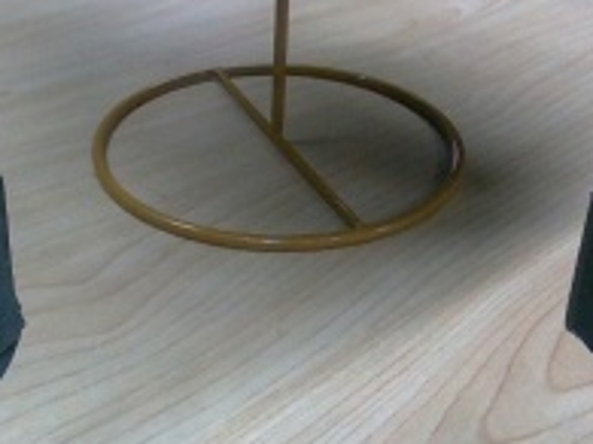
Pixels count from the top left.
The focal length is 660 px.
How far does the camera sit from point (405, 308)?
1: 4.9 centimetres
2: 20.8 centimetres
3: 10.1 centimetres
2
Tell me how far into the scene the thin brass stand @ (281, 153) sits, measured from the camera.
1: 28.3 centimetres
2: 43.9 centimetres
1
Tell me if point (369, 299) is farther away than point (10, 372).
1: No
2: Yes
2
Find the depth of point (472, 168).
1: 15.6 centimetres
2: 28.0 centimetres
2
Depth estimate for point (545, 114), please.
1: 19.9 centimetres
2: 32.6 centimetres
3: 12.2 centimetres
2
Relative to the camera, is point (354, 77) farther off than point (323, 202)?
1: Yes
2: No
1
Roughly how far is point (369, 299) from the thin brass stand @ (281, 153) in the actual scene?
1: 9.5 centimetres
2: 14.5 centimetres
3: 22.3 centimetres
1
